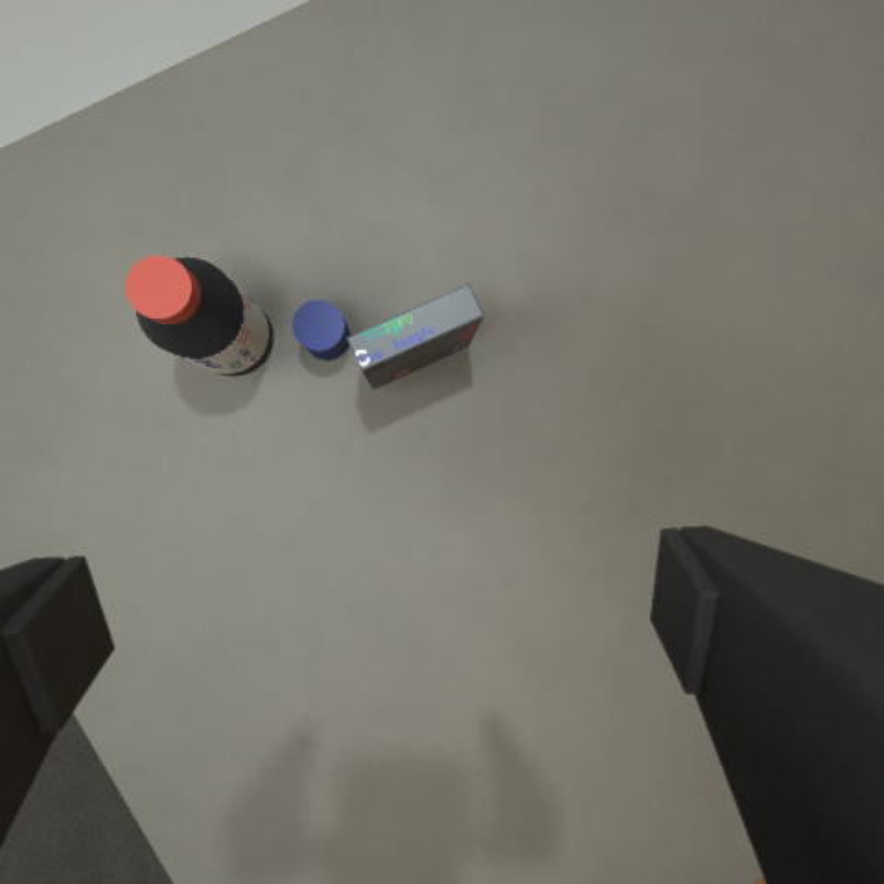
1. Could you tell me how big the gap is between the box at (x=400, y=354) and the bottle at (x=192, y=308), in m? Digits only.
0.060
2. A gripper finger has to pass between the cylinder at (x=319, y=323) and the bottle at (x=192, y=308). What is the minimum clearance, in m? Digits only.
0.019
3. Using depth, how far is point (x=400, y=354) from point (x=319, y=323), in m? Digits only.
0.079
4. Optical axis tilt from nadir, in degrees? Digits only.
3
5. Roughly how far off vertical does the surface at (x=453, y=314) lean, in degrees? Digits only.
90
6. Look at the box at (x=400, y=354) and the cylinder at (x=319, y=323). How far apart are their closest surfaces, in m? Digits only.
0.013
